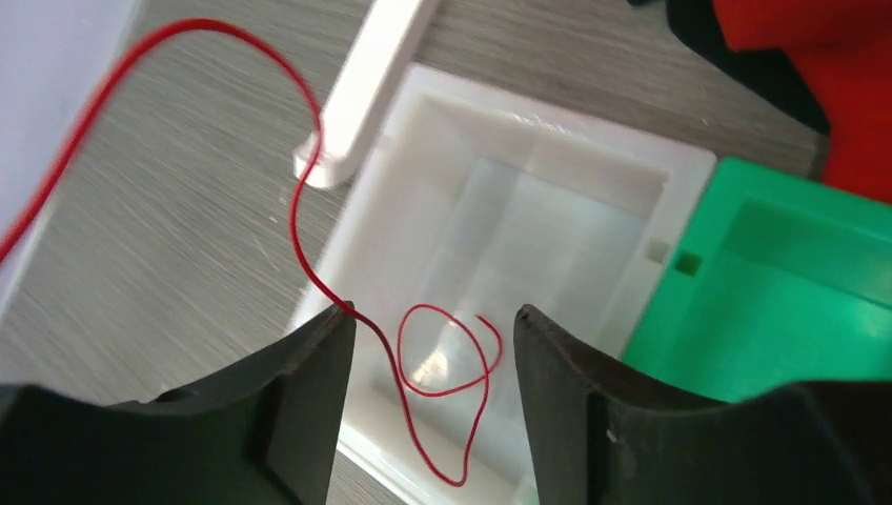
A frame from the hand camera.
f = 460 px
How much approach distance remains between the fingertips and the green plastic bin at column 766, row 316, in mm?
That'd be 21 mm.
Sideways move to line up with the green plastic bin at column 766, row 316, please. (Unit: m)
0.14 m to the right, approximately.
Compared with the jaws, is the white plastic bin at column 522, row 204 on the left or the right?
That's right.
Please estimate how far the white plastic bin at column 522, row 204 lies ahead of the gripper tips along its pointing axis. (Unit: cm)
About 9 cm.
